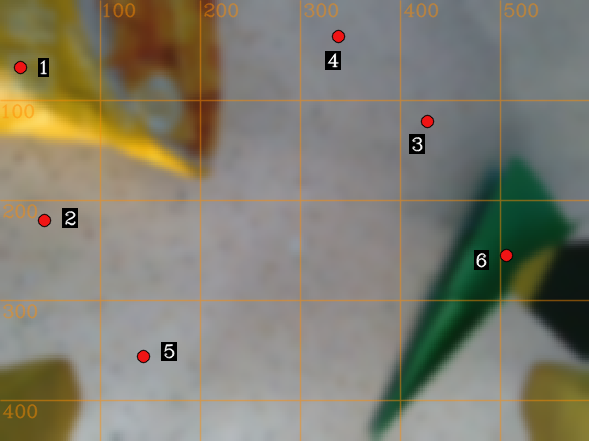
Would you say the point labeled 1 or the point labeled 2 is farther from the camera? point labeled 2
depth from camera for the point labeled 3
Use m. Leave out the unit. 0.276
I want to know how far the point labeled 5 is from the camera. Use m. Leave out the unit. 0.191
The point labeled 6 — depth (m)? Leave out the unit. 0.296
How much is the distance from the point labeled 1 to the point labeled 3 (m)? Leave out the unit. 0.219
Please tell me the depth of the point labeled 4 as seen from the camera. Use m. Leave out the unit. 0.242
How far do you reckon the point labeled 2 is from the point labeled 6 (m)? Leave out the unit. 0.269
